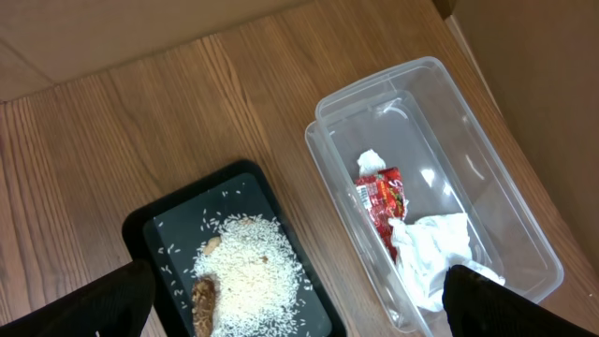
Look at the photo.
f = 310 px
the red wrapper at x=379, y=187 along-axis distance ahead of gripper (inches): 11.3
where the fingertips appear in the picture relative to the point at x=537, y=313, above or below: above
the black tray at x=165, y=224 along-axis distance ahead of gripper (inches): 10.1
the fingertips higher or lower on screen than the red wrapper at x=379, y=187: lower
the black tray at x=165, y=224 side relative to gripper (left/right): left
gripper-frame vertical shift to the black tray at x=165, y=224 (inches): down by 6.7
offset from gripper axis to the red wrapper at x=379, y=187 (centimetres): right by 10.6, down by 13.0
